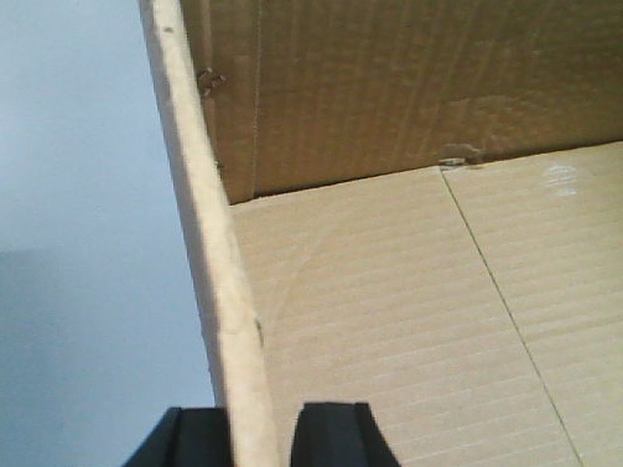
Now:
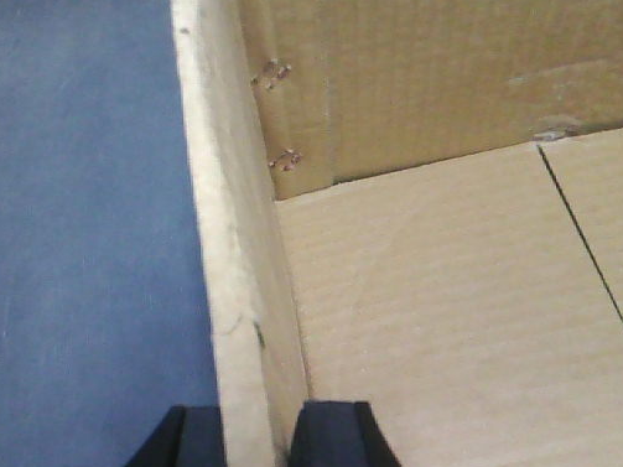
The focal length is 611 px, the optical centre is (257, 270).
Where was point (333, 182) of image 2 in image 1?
[255, 196]
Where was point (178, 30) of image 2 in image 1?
[162, 29]
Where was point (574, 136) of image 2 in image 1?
[471, 165]
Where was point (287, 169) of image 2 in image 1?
hidden
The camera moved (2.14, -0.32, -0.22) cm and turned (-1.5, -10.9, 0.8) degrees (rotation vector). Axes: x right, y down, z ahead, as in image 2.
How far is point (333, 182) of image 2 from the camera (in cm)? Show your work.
In image 1: (255, 196)
Lens distortion: small
Corrected for the turn = (255, 196) rotated by (1.5, 10.9, -0.8) degrees = (372, 177)
Disparity in x = 372 - 333 = 39 px
Pixels from centre = 372 - 257 = 115 px
Depth = (focal length · move right - pixels from centre · move ahead) / disparity = (611 · 2.14 - 115 · (-0.22)) / 39 = (1307.54 - (-25.3)) / 39 = 1332.84 / 39 = 34.2 cm
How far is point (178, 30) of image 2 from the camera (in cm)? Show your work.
In image 1: (162, 29)
Lens distortion: small
Corrected for the turn = (162, 29) rotated by (1.5, 10.9, -0.8) degrees = (275, 14)
Disparity in x = 275 - 178 = 97 px
Pixels from centre = 275 - 257 = 18 px
Depth = (focal length · move right - pixels from centre · move ahead) / disparity = (611 · 2.14 - 18 · (-0.22)) / 97 = (1307.54 - (-3.96)) / 97 = 1311.5 / 97 = 13.5 cm
